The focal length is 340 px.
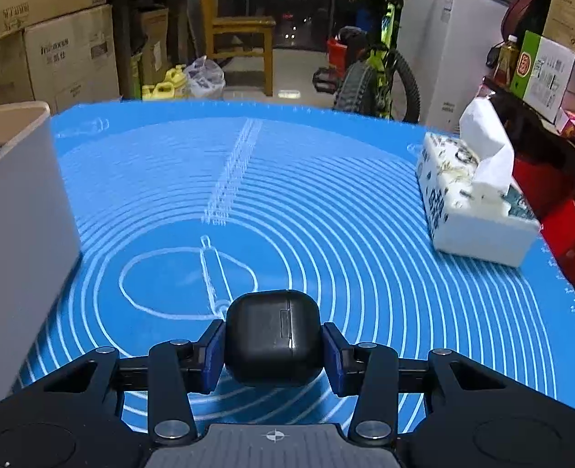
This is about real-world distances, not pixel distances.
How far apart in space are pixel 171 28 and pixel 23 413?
1.831 meters

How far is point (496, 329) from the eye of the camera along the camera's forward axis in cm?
21.4

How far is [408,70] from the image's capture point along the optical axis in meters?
1.180

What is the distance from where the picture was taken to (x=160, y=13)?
1.238 meters

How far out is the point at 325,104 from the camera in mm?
1797

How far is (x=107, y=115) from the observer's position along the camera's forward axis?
0.451 metres

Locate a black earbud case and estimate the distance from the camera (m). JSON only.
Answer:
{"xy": [272, 337], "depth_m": 0.121}

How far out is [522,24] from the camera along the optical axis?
2.563 feet

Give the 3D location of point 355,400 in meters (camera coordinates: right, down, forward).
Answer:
(0.039, 0.094, 0.174)

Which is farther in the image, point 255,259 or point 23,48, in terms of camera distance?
point 23,48

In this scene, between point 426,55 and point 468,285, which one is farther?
point 426,55

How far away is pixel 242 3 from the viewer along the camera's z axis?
2432 mm

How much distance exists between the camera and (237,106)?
0.479 metres

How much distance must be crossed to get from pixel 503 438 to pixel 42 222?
237 millimetres

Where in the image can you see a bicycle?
(373, 62)

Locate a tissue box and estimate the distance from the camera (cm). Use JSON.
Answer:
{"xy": [473, 210], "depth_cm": 23.9}

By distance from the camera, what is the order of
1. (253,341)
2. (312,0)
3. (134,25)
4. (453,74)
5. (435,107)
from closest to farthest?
1. (253,341)
2. (134,25)
3. (453,74)
4. (435,107)
5. (312,0)

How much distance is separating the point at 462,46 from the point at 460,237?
1215 millimetres

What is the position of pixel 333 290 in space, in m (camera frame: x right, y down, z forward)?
(0.032, 0.039, 0.234)

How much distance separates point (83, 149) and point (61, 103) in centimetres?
59.2

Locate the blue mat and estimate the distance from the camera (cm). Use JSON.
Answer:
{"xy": [323, 213], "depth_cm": 29.8}
